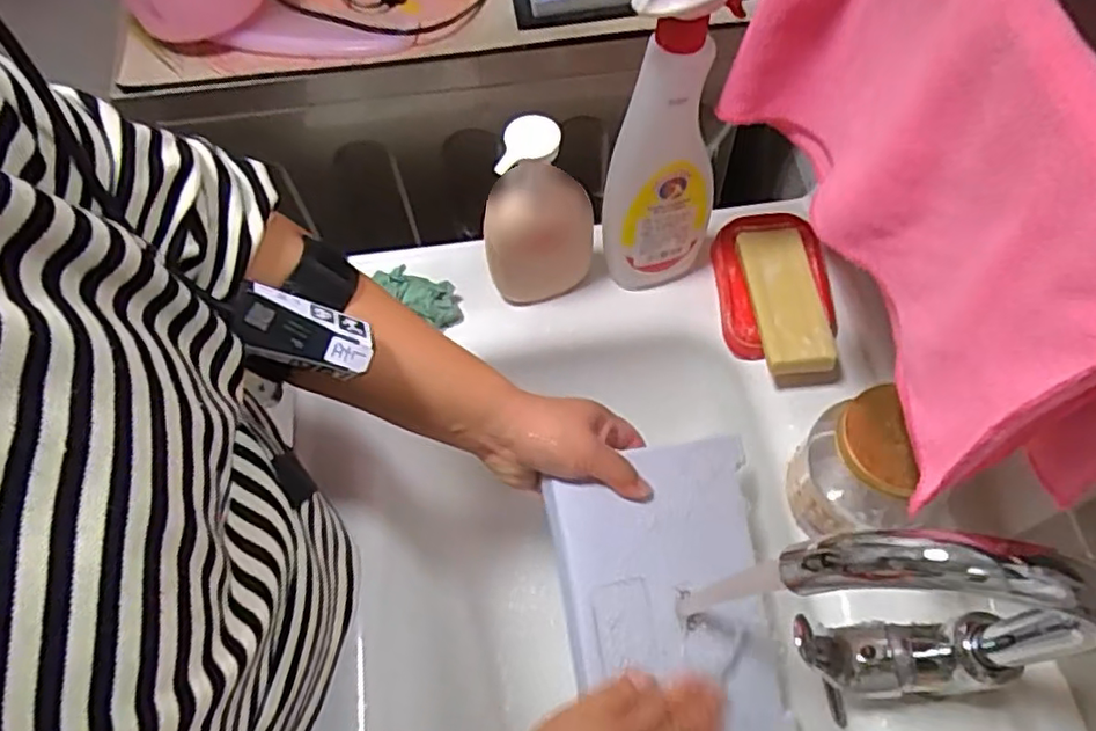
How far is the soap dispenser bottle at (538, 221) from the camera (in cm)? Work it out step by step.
Edge pixels: (534, 113), (534, 305)
Actual size ≈ 14.6 cm
Apparent size = 305 − 113 = 192 px
Focal length ≈ 740 px
Distance = focal length × actual size ÷ apparent size = 740 × 14.6 ÷ 192 = 56.3 cm
